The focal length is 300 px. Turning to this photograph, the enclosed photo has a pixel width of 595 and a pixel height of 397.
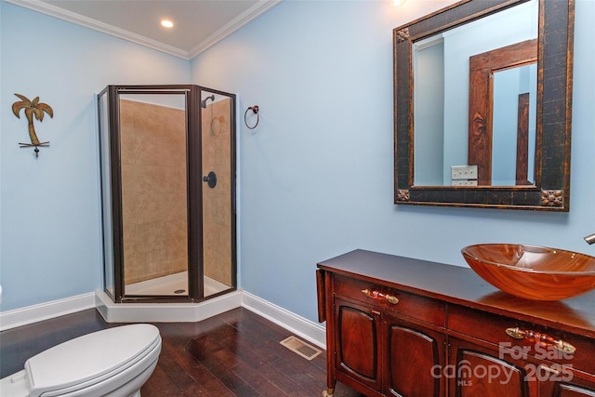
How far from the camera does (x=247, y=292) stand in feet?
9.13

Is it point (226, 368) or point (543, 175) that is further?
point (226, 368)

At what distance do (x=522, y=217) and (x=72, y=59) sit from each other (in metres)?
3.55

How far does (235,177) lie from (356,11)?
5.53ft

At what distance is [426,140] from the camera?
1.59 meters

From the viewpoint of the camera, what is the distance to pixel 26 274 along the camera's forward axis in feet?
8.11

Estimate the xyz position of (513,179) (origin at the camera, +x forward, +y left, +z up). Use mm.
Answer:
(1312, -961, 83)

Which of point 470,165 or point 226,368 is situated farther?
point 226,368

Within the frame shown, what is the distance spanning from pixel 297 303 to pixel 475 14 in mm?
2093

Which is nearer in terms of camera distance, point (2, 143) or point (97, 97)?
point (2, 143)

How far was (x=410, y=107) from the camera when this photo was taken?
161 centimetres

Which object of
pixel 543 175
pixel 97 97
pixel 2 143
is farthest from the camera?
pixel 97 97

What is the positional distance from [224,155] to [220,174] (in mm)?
180

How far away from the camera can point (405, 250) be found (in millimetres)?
1688

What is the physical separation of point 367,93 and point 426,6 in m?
0.51

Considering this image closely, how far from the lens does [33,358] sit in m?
1.32

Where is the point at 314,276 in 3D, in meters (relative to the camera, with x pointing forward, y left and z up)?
(2.18, -0.13, -0.58)

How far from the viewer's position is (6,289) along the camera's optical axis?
2.38 metres

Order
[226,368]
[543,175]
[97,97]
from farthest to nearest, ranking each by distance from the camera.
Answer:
[97,97]
[226,368]
[543,175]

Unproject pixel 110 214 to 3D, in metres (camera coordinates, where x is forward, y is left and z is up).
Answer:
(2.69, 1.70, -0.14)

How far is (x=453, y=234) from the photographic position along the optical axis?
4.97 ft

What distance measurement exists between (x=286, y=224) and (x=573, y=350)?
1779 mm

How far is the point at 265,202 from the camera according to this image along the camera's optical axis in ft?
8.47
